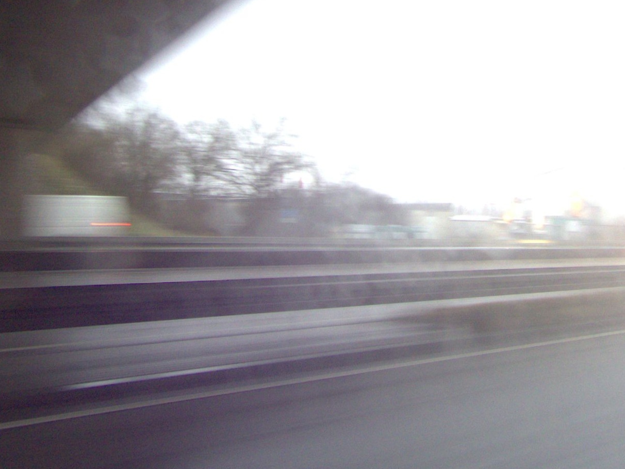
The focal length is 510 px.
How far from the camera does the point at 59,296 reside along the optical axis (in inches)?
197

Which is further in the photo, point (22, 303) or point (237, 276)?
point (237, 276)

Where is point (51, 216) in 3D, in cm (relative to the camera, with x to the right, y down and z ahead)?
(-1170, -78, 2298)

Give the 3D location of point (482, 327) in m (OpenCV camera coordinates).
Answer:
(2.52, 1.32, 7.50)

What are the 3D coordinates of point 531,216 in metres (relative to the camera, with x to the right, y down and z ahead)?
(33.85, -2.66, 77.82)

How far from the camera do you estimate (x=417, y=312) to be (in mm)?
8526

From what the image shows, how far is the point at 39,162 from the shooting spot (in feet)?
57.7

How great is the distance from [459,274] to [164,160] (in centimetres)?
3264

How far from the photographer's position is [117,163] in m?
36.6

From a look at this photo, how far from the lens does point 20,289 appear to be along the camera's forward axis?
5554 millimetres

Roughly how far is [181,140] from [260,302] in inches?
1283

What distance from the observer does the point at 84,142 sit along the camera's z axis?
1447 inches

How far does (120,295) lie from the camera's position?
5.29 m

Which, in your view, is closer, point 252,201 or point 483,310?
point 483,310

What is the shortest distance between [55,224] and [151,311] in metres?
20.2

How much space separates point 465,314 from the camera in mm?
8034

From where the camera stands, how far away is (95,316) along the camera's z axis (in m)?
5.15

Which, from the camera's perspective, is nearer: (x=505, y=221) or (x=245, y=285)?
(x=245, y=285)

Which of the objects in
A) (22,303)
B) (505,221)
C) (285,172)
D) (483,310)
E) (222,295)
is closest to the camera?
(22,303)

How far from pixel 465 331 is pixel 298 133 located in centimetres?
4305

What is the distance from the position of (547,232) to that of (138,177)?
42495 mm

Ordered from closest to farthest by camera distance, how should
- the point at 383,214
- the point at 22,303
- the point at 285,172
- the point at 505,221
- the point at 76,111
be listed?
the point at 22,303 → the point at 76,111 → the point at 285,172 → the point at 383,214 → the point at 505,221

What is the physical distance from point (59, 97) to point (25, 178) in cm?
389
